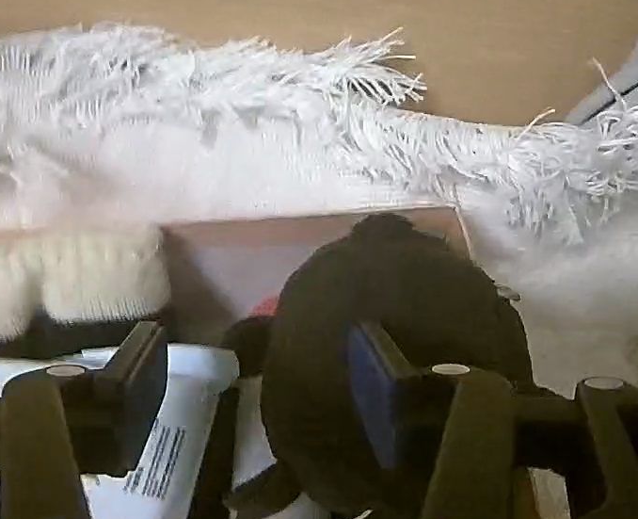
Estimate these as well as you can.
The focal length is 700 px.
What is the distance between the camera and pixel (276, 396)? It's roughly 163 mm from the lens.
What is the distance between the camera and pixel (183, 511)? It's roughly 159 mm from the lens.
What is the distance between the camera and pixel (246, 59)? It's roughly 251 mm from the lens.
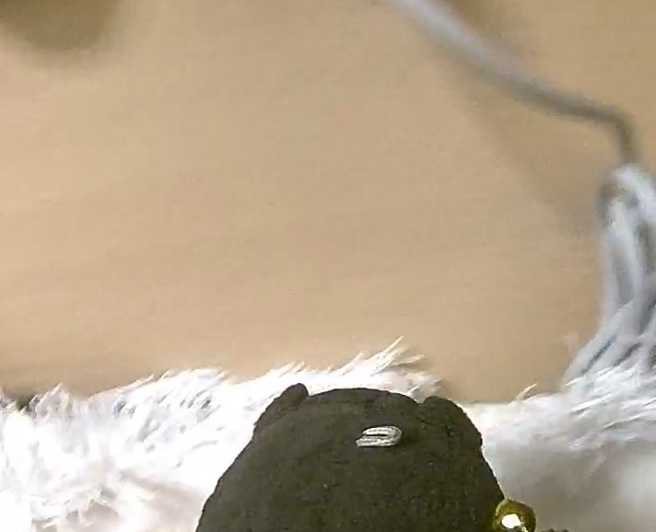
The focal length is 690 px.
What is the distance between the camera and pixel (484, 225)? It's roughly 268 mm from the lens.
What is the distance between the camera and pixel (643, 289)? It's roughly 215 mm from the lens.
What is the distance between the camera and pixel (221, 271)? It's roughly 293 mm from the lens.
